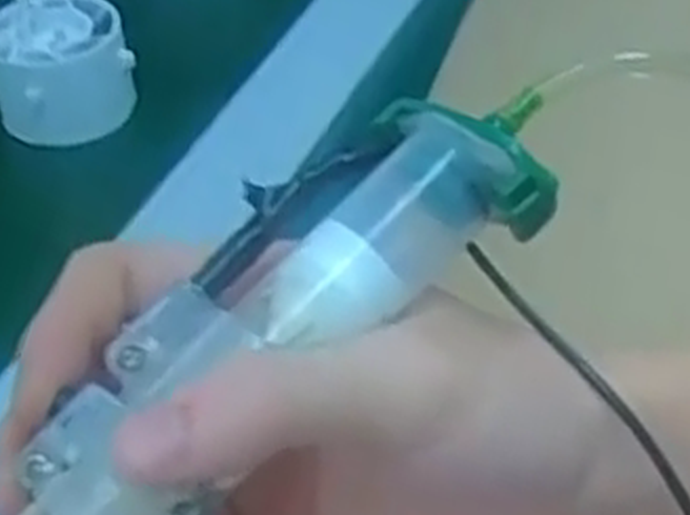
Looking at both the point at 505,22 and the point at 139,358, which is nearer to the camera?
the point at 139,358

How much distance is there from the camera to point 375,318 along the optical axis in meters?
0.28

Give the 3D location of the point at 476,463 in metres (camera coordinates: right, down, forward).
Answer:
(0.027, 0.043, 0.280)

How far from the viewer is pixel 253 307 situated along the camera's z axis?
0.936 ft

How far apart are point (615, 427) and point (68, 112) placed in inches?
10.56

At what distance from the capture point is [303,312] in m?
0.28

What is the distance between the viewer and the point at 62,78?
482 mm

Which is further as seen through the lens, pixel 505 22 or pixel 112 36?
pixel 505 22

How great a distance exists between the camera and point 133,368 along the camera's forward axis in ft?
0.91

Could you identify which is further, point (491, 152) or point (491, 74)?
point (491, 74)

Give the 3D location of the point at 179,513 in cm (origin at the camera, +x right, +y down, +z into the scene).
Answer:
(-3.3, 5.1, 26.8)

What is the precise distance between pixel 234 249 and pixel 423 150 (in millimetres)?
47

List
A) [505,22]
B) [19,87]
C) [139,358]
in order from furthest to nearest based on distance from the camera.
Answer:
1. [505,22]
2. [19,87]
3. [139,358]

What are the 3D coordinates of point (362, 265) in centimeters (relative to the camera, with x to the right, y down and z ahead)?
(0.4, 0.2, 28.3)

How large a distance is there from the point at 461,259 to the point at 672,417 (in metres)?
0.06

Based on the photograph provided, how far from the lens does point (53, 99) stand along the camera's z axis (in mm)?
485

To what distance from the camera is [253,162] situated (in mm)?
759

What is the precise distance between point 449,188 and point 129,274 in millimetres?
75

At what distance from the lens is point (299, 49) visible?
765 millimetres

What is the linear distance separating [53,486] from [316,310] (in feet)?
0.21

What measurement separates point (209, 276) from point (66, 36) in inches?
9.12

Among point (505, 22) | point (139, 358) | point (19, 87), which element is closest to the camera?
point (139, 358)

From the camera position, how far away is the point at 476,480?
0.925 feet
